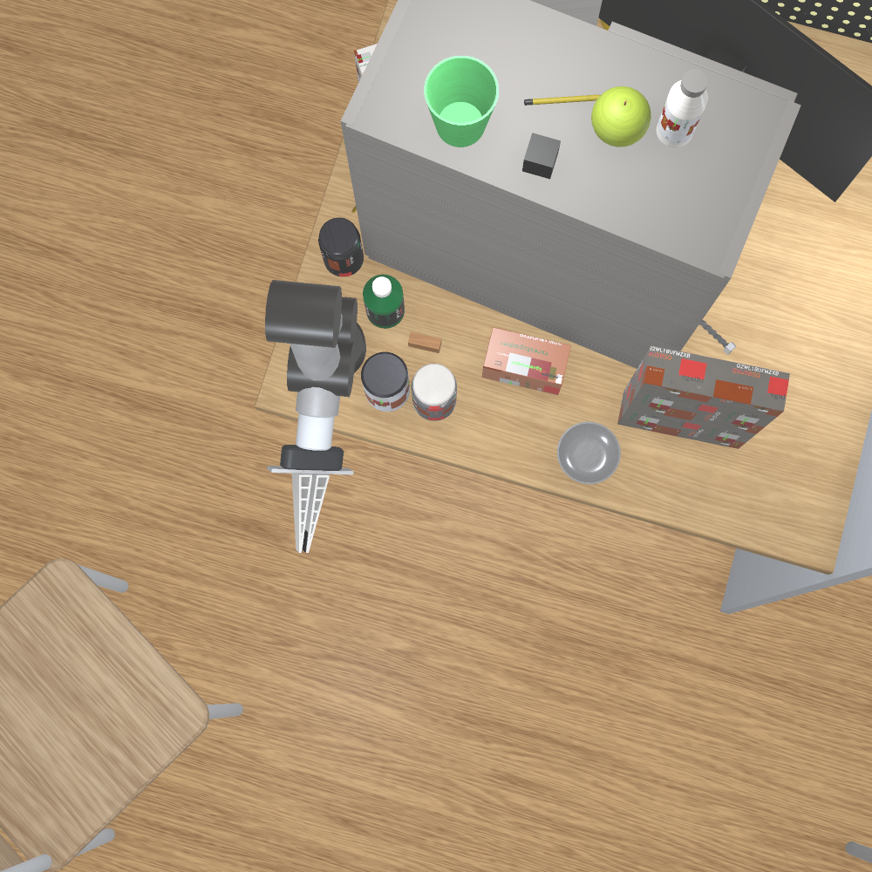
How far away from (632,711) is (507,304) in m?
1.165

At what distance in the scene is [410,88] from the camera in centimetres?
167.3

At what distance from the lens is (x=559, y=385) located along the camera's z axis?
206.2 cm

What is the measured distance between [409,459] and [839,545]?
114.9 cm

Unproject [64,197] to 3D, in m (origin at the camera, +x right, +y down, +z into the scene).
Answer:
(-0.889, -0.570, 3.102)

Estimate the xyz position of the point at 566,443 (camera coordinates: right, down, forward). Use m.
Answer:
(0.211, 0.012, 2.100)

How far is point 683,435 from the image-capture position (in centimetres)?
209.4

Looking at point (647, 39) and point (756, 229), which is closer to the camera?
point (647, 39)

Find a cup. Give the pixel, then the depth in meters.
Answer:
(460, 98), 1.658 meters

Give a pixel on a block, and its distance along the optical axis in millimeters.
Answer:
(541, 155), 1614 millimeters

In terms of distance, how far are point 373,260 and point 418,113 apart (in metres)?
0.525

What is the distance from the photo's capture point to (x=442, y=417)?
6.876ft

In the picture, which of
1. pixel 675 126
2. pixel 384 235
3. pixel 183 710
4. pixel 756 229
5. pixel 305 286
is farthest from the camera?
pixel 183 710

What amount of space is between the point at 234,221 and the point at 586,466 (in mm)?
1349

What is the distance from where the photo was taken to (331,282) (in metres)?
2.165

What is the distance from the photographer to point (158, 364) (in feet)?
9.912

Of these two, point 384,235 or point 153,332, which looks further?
point 153,332

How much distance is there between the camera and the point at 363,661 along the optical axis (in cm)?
288.6

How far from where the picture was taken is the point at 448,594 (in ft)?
9.559
